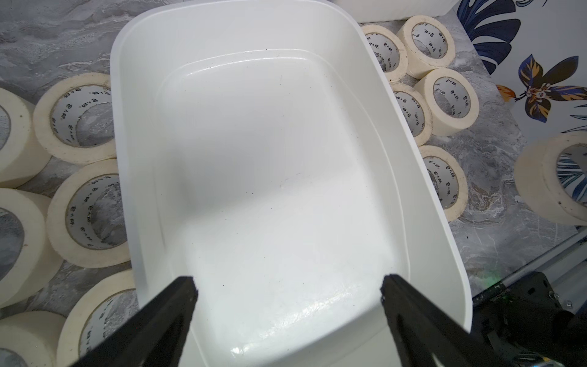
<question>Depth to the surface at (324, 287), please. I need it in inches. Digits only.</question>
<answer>11.2</answer>
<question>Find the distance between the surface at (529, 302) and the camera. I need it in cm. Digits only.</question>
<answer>31.4</answer>
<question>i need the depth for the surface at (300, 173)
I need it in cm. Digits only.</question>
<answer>31.7</answer>
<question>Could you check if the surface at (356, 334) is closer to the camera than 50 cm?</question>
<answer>Yes</answer>
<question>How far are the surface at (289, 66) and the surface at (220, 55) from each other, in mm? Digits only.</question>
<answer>115</answer>
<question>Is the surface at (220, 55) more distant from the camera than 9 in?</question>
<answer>Yes</answer>
